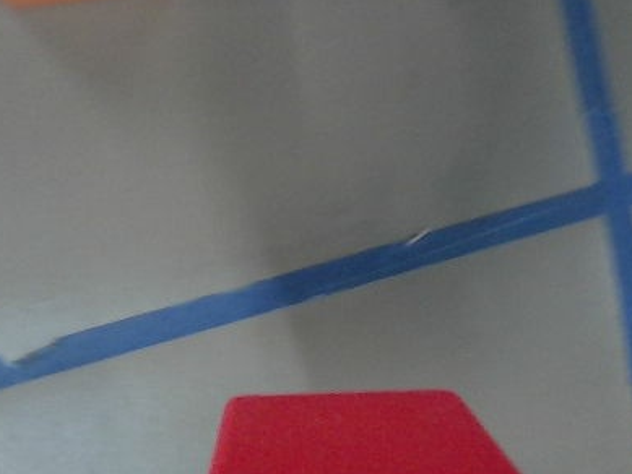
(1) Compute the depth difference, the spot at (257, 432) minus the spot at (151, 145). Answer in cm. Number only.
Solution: -7.9
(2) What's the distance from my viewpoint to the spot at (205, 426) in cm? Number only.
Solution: 22.2
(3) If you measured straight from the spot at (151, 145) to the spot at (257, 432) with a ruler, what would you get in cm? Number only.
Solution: 10.6
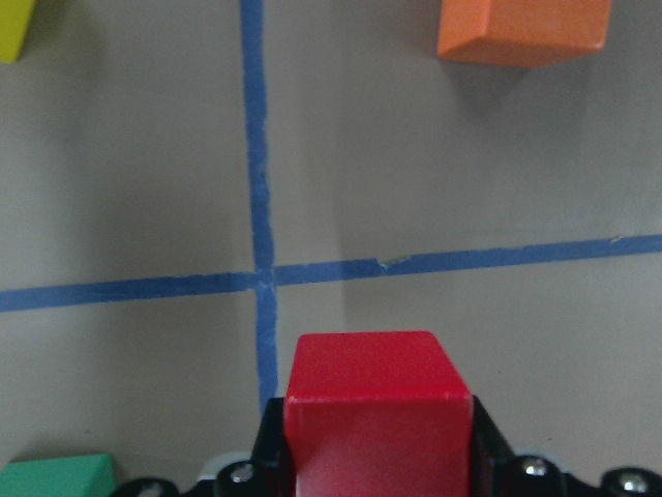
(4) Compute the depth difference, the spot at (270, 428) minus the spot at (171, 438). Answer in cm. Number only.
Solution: -10.2
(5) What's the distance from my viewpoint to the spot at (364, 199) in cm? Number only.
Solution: 22.5
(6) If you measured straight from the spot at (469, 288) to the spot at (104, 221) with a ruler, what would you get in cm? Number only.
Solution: 17.4
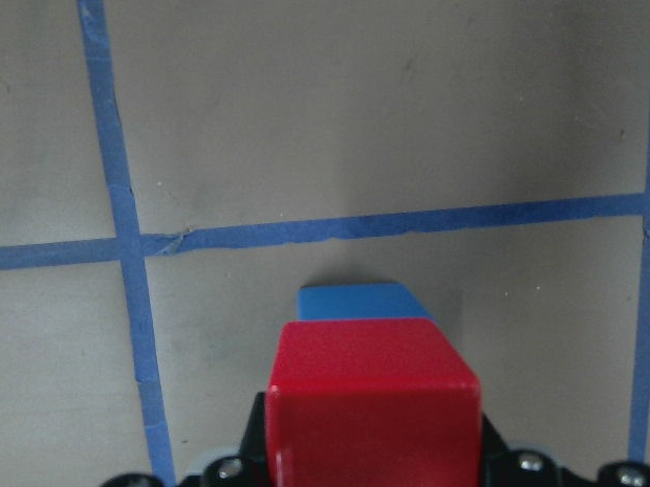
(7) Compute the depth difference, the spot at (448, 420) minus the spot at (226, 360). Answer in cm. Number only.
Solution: -10.2
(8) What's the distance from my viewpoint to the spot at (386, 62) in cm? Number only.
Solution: 19.9
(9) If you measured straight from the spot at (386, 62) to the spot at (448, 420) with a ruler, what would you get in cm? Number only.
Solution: 14.3
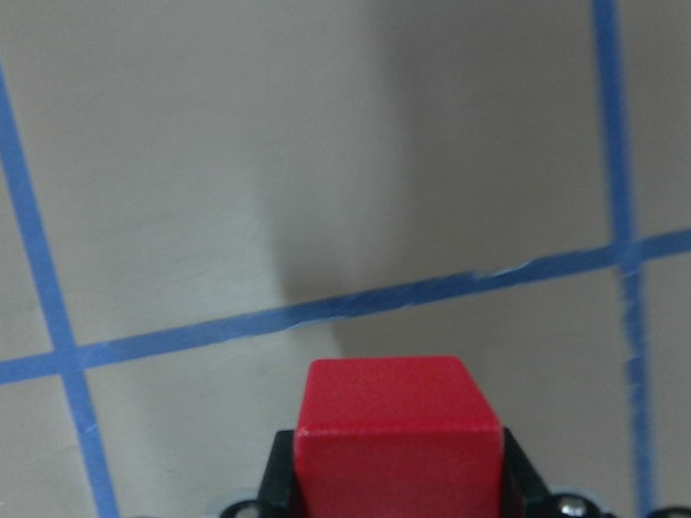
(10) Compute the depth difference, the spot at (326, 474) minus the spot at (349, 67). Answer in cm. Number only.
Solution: -7.2
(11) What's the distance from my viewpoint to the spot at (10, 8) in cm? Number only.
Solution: 20.4
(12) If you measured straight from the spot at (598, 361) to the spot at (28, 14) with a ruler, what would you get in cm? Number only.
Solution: 26.9
